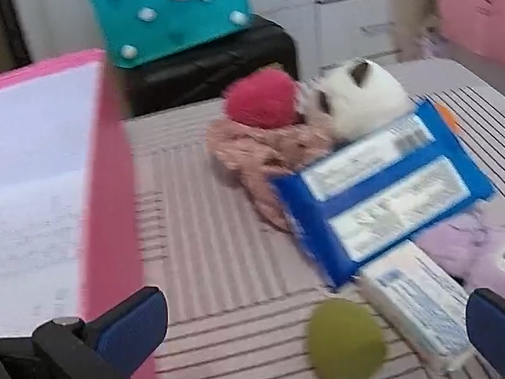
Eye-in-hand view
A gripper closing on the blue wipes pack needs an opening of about 7.3 cm.
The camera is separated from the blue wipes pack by 31.5 cm.
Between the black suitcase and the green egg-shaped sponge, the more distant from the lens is the black suitcase.
